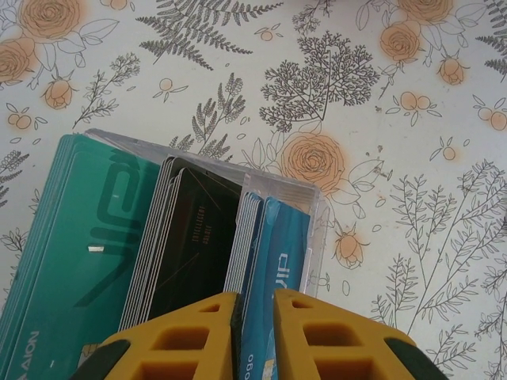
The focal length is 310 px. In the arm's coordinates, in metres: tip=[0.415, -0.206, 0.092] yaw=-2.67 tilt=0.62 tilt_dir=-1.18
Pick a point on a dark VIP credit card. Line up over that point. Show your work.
Dark VIP credit card: pixel (198, 247)
Where the gripper would land: (251, 289)
Offset right in the image ~ -0.022 m
Offset up in the image ~ 0.018 m
Image right, in the arm's axes = (cos(yaw), sin(yaw)) = (cos(-2.67), sin(-2.67)) = (-0.891, -0.454)
Image up, in the arm's axes = (-sin(yaw), cos(yaw)) = (0.454, -0.891)
Move = offset right * image right + offset up * image up = -0.022 * (-0.891, -0.454) + 0.018 * (0.454, -0.891) = (0.028, -0.006) m
New position = tip + move = (0.415, -0.206) + (0.028, -0.006) = (0.443, -0.212) m
Distance to move = sqrt(0.028**2 + (-0.006)**2) = 0.029 m
Lined up before moving (within 0.02 m)? 0.029 >= 0.02, so no
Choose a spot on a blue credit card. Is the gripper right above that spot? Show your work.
Blue credit card: pixel (279, 263)
Where the gripper would land: (251, 289)
Offset right in the image ~ 0.013 m
Offset up in the image ~ 0.010 m
Image right, in the arm's axes = (cos(yaw), sin(yaw)) = (cos(-2.67), sin(-2.67)) = (-0.891, -0.454)
Image up, in the arm's axes = (-sin(yaw), cos(yaw)) = (0.454, -0.891)
Move = offset right * image right + offset up * image up = 0.013 * (-0.891, -0.454) + 0.010 * (0.454, -0.891) = (-0.007, -0.015) m
New position = tip + move = (0.415, -0.206) + (-0.007, -0.015) = (0.408, -0.221) m
Distance to move = sqrt((-0.007)**2 + (-0.015)**2) = 0.017 m
Lined up (within 0.02 m)? 0.017 < 0.02, so yes
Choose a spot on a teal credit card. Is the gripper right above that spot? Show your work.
Teal credit card: pixel (78, 269)
Where the gripper would land: (251, 289)
Offset right in the image ~ -0.064 m
Offset up in the image ~ 0.010 m
Image right, in the arm's axes = (cos(yaw), sin(yaw)) = (cos(-2.67), sin(-2.67)) = (-0.891, -0.454)
Image up, in the arm's axes = (-sin(yaw), cos(yaw)) = (0.454, -0.891)
Move = offset right * image right + offset up * image up = -0.064 * (-0.891, -0.454) + 0.010 * (0.454, -0.891) = (0.062, 0.020) m
New position = tip + move = (0.415, -0.206) + (0.062, 0.020) = (0.477, -0.186) m
Distance to move = sqrt(0.062**2 + 0.020**2) = 0.065 m
Lined up (within 0.02 m)? 0.065 >= 0.02, so no
